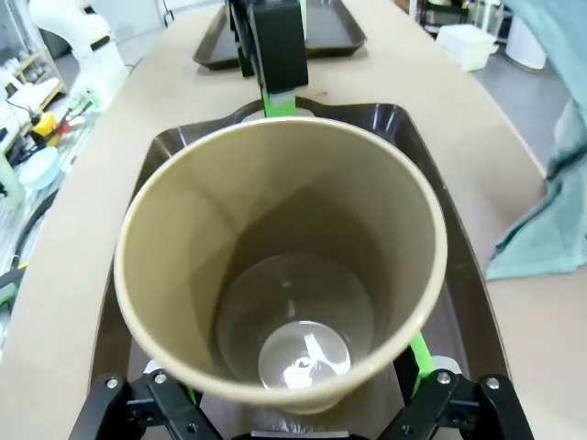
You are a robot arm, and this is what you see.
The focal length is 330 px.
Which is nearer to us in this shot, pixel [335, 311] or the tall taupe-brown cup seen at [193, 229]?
tall taupe-brown cup seen at [193, 229]
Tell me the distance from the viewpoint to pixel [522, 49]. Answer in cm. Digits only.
206.2
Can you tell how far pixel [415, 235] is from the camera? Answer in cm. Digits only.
10.6
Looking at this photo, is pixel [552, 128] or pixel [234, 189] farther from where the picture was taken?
pixel [552, 128]
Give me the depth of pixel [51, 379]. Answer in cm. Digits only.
21.3
